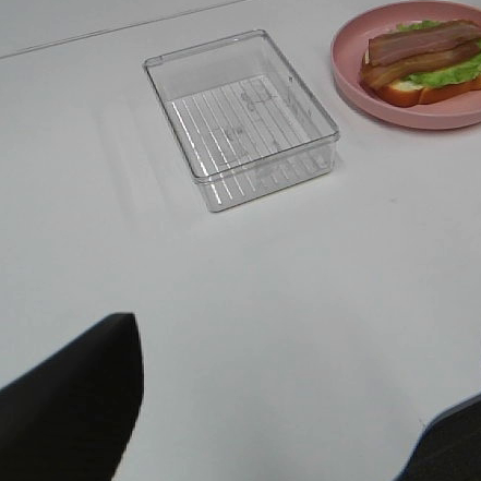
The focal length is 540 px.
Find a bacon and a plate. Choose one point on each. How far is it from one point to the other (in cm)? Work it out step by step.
Bacon: pixel (392, 47), depth ≈ 55.0 cm
Plate: pixel (467, 109), depth ≈ 54.7 cm
Difference across the image ≈ 9.9 cm
Depth difference = 55.0 − 54.7 = 0.3 cm
Total distance = √(difference across the image² + depth difference²) = √(9.9² + 0.3²) = 9.9 cm
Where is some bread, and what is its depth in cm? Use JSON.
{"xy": [401, 93], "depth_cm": 54.6}
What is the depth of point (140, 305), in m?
0.416
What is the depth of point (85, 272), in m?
0.438
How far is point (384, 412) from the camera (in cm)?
35.7
